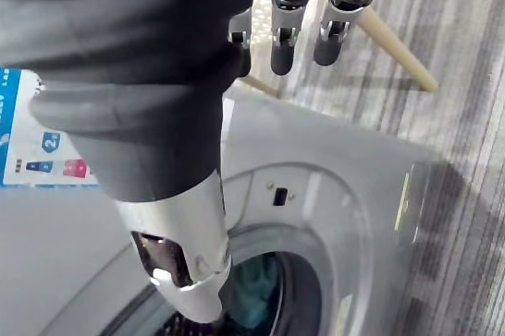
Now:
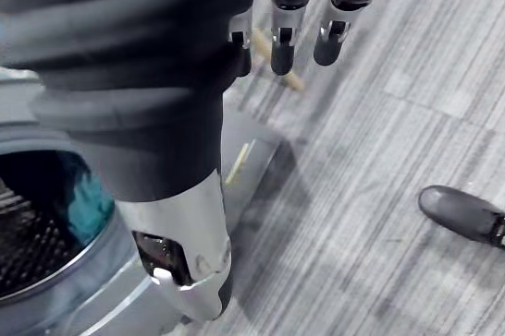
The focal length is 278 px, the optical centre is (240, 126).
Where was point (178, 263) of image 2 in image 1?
on the gripper
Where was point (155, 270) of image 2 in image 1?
on the gripper
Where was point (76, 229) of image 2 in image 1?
[236, 323]
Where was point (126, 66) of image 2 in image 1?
on the gripper
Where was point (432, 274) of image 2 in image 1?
out of view
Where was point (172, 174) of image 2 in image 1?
on the gripper
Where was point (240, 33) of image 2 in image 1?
on the gripper
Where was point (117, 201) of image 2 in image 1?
on the gripper
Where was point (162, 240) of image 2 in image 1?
on the gripper
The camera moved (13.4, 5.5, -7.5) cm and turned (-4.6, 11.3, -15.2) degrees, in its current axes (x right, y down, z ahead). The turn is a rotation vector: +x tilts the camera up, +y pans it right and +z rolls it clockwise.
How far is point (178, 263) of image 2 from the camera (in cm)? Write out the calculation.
In image 1: it moves with the camera, so can't triangulate
Estimated depth ≈ 6.5 cm
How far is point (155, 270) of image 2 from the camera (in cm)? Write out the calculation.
In image 1: it moves with the camera, so can't triangulate
Estimated depth ≈ 6.9 cm
